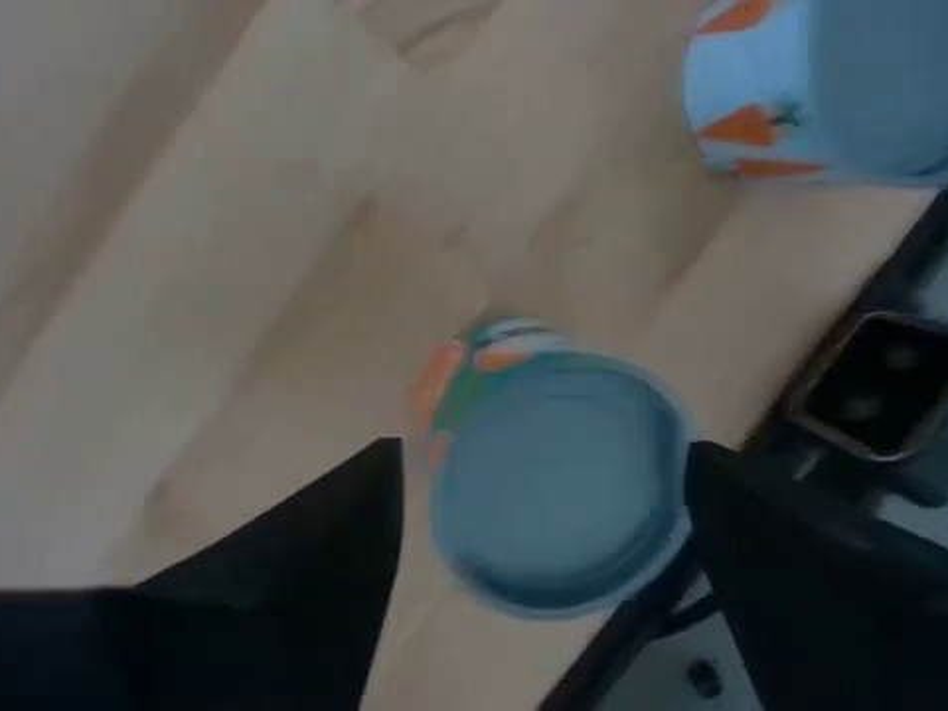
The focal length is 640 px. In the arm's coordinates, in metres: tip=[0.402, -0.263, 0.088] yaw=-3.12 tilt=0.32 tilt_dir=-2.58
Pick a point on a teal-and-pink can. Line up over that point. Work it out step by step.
Teal-and-pink can: pixel (555, 441)
Where the gripper would land: (498, 418)
Offset right in the image ≈ 0.015 m
Offset up in the image ≈ -0.007 m
Image right, in the arm's axes = (cos(yaw), sin(yaw)) = (cos(-3.12), sin(-3.12)) = (-1.000, -0.022)
Image up, in the arm's axes = (-sin(yaw), cos(yaw)) = (0.022, -1.000)
Move = offset right × image right + offset up × image up = 0.015 × (-1.000, -0.022) + (-0.007) × (0.022, -1.000) = (-0.015, 0.007) m
Goal = tip + move = (0.402, -0.263) + (-0.015, 0.007) = (0.387, -0.256) m
Length of the move = √((-0.015)² + 0.007²) = 0.017 m
Already lined up (within 0.02 m)? 0.017 < 0.02, so yes
